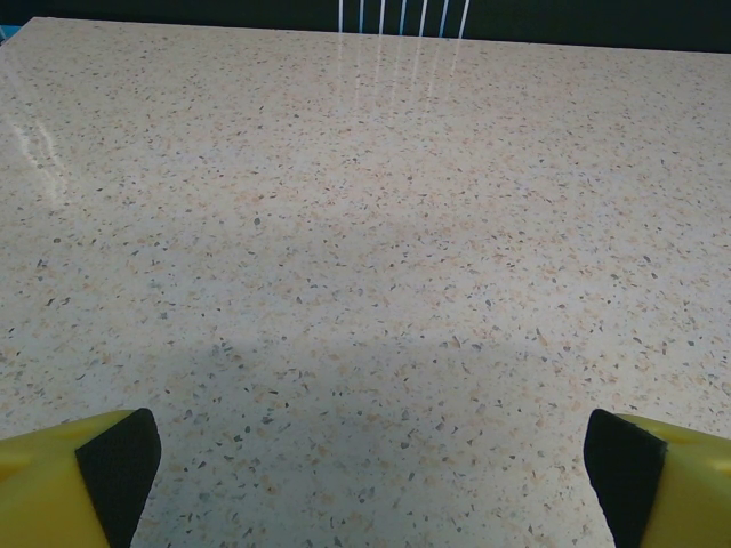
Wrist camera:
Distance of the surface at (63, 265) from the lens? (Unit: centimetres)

21.2 centimetres

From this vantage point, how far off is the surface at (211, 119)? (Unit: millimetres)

298 millimetres

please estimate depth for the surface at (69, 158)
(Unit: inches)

10.4 inches

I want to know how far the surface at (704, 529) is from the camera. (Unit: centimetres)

6.3 centimetres

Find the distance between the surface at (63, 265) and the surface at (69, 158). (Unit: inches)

3.5 inches

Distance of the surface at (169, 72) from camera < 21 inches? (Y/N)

Y

